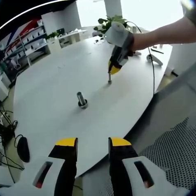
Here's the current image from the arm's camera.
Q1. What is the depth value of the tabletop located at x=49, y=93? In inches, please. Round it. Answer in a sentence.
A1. The distance from the camera to the tabletop located at x=49, y=93 is 15 inches.

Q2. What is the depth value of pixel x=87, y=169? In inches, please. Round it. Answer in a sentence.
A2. The distance from the camera to pixel x=87, y=169 is 7 inches.

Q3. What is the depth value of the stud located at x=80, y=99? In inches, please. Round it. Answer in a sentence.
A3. The distance from the camera to the stud located at x=80, y=99 is 11 inches.

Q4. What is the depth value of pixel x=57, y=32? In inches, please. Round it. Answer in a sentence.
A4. The distance from the camera to pixel x=57, y=32 is 100 inches.

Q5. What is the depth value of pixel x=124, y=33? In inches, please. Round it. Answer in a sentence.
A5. The distance from the camera to pixel x=124, y=33 is 7 inches.

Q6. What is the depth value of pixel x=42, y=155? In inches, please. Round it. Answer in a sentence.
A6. The distance from the camera to pixel x=42, y=155 is 8 inches.

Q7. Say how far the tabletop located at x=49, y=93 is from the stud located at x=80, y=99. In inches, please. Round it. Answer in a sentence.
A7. The direct distance between the tabletop located at x=49, y=93 and the stud located at x=80, y=99 works out to 9 inches.

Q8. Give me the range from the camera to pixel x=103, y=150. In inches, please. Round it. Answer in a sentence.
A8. Along the camera's viewing axis, pixel x=103, y=150 is 8 inches out.

